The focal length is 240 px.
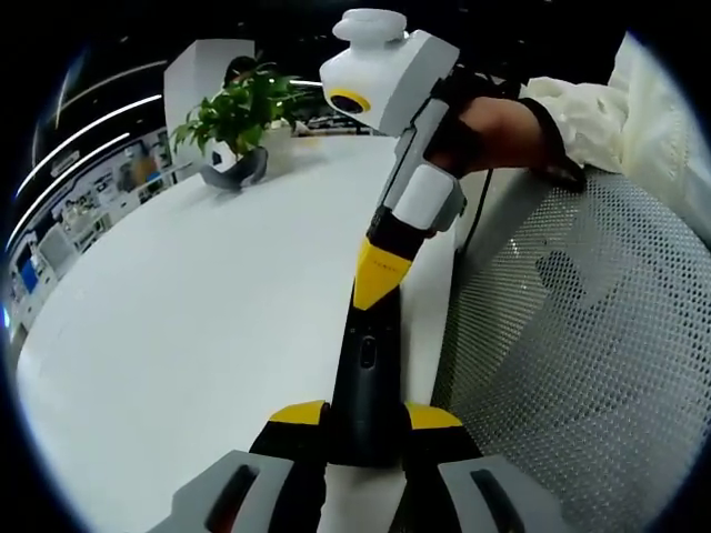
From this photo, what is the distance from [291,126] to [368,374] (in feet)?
2.05

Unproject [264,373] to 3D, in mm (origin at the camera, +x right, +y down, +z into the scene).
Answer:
(-69, 60, 140)

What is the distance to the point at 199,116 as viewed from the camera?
36.0 cm

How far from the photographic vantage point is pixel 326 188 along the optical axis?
0.41 metres

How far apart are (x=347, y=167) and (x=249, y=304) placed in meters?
0.47

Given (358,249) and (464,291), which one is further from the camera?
(358,249)

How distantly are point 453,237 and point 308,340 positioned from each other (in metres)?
0.20

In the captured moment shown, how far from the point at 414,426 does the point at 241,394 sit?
0.369 feet

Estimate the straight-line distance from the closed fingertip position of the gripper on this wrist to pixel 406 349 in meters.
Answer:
0.04

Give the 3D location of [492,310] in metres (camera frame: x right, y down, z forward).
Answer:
(0.090, 0.019, 0.152)

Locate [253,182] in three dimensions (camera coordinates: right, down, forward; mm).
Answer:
(-270, -242, 474)

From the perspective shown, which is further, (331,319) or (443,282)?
(443,282)

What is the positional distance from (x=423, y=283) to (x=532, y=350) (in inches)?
4.42

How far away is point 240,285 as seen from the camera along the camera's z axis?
20.7 centimetres

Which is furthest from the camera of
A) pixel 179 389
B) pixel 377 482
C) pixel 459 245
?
pixel 459 245

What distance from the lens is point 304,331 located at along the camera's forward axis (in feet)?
0.55

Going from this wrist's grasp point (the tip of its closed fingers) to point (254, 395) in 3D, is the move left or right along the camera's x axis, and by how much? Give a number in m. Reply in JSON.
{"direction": "left", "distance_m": 0.070}

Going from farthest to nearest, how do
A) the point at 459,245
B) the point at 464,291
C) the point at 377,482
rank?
1. the point at 459,245
2. the point at 464,291
3. the point at 377,482

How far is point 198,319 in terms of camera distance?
0.567 feet

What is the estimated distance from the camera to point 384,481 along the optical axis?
89mm

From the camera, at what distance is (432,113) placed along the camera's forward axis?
89mm

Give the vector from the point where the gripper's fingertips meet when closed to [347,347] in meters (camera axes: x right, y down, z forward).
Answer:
(-0.009, -0.014, 0.008)

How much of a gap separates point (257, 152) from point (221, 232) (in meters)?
0.29

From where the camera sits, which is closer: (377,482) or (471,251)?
(377,482)

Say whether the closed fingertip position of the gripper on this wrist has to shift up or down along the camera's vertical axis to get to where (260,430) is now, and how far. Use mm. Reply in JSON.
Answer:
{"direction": "down", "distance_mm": 36}

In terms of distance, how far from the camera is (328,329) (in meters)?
0.17

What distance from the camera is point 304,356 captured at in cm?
15.1
